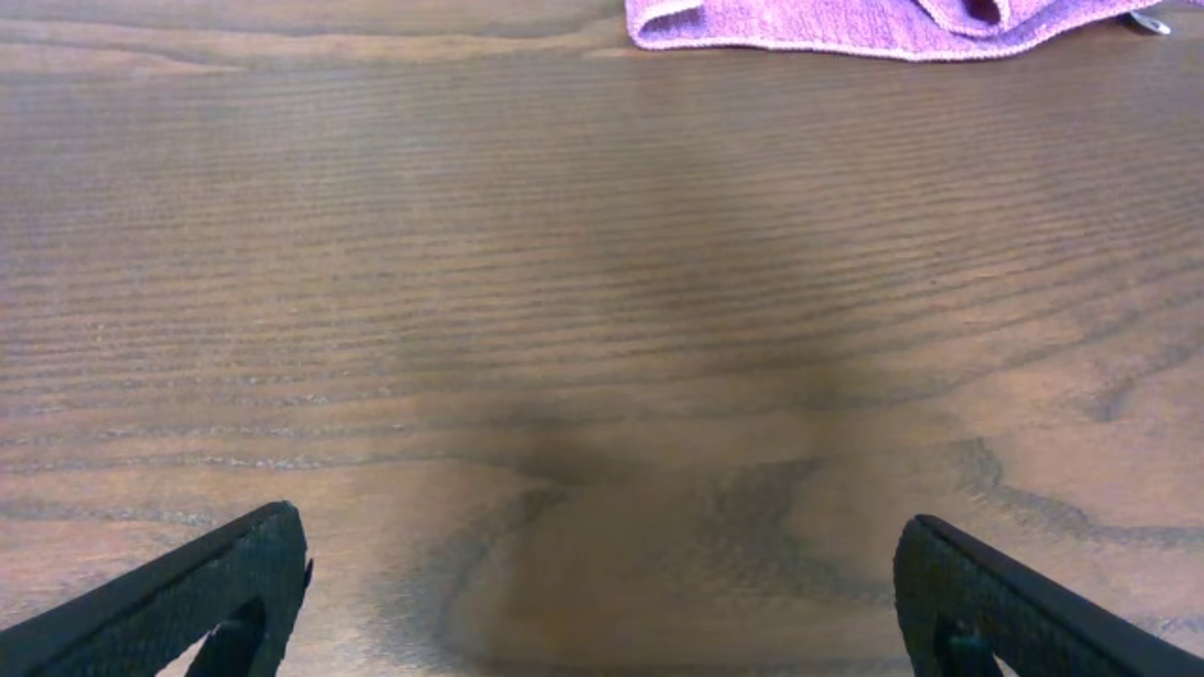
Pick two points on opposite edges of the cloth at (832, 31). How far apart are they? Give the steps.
Real size ~ 19.9 cm
Edge pixels: (629, 31), (1065, 31)
Apparent size = 1065 - 629 = 436 px
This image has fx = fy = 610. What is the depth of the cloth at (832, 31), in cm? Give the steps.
Depth = focal length * real size / apparent size = 610 * 19.9 / 436 = 27.8 cm
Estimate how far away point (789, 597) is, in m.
0.17
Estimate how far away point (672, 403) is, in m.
0.19
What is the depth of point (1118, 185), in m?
0.25
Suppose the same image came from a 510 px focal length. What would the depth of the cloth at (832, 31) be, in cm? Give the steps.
Depth = focal length * real size / apparent size = 510 * 19.9 / 436 = 23.3 cm
